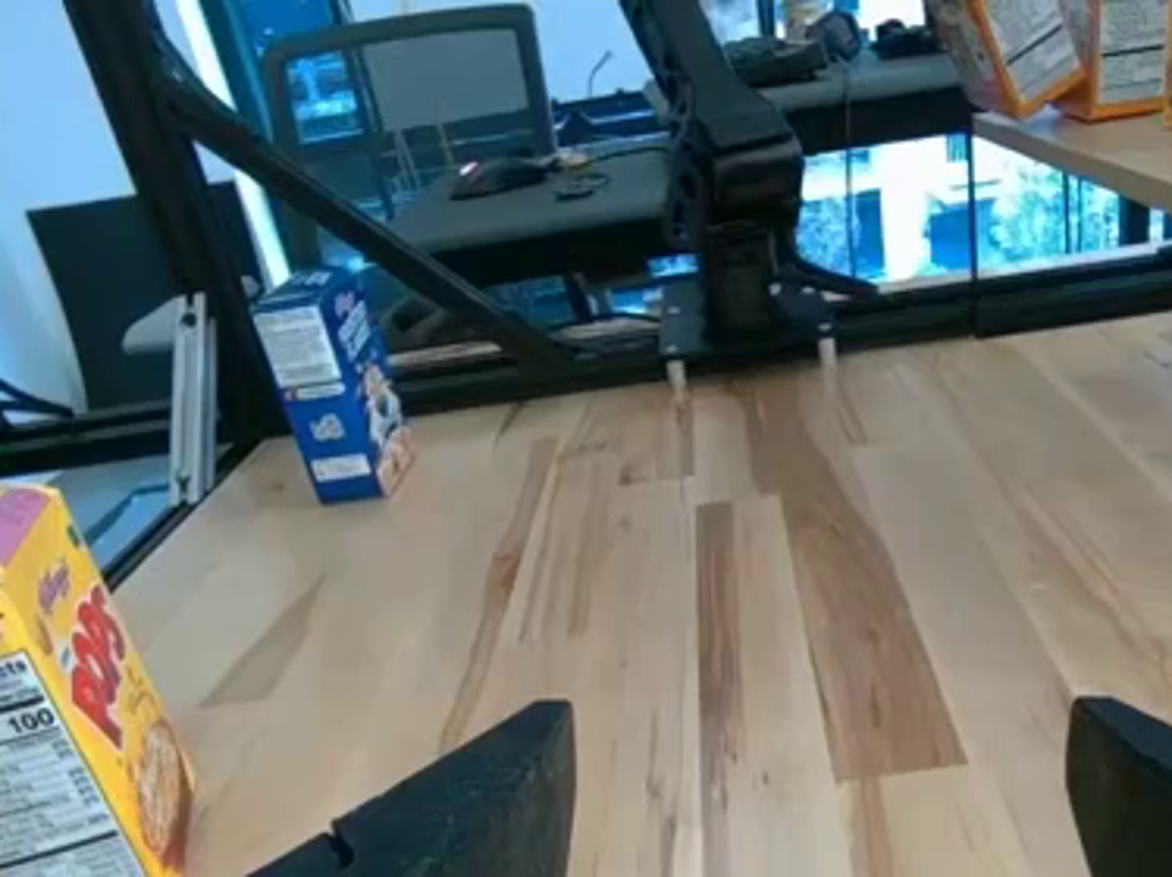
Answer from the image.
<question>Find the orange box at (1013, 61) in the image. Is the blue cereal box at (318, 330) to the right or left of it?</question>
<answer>Left</answer>
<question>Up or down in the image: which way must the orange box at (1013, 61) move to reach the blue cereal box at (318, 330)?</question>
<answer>Down</answer>
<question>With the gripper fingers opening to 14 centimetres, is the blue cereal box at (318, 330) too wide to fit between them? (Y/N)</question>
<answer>N</answer>
